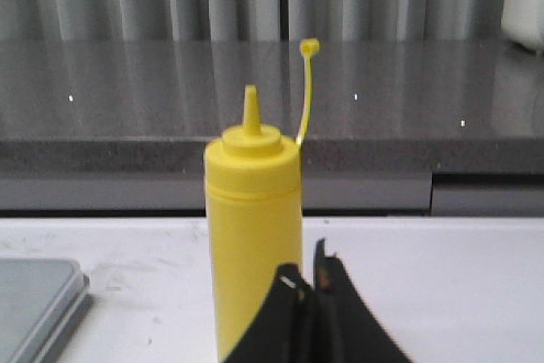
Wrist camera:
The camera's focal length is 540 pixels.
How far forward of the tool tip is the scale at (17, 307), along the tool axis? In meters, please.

0.238 meters

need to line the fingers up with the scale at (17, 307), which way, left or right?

left

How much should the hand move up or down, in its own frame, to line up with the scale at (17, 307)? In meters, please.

down 0.176 meters

